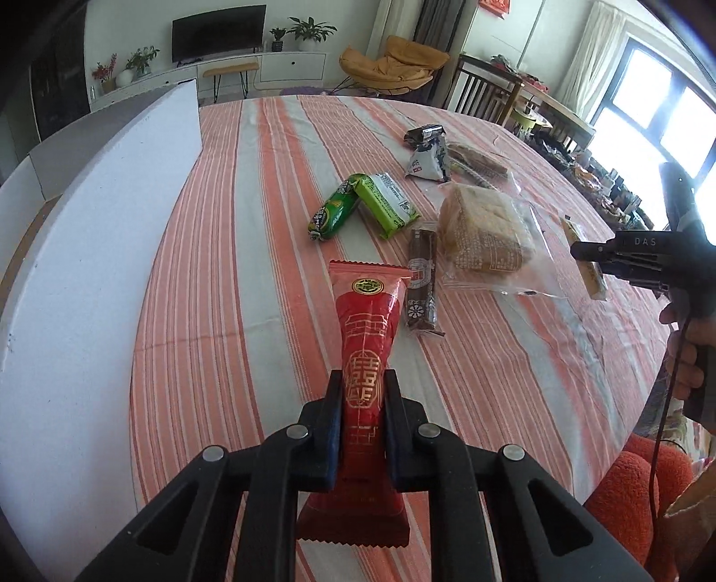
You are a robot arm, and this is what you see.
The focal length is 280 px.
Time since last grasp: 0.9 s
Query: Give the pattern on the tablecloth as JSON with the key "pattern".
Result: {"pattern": "stripes"}
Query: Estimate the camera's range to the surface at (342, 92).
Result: Around 172.2 cm.
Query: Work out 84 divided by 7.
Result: 12
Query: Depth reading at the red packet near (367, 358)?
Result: I'd estimate 10.1 cm.
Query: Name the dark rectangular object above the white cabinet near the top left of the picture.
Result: a television
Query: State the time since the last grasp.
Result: 0.9 s
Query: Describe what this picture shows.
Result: A black gripper holds a red snack packet over a cloth-covered table with other wrapped snacks, while a hand at the right holds another gripper device.
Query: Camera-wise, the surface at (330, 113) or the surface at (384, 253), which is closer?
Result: The surface at (384, 253), it seems.
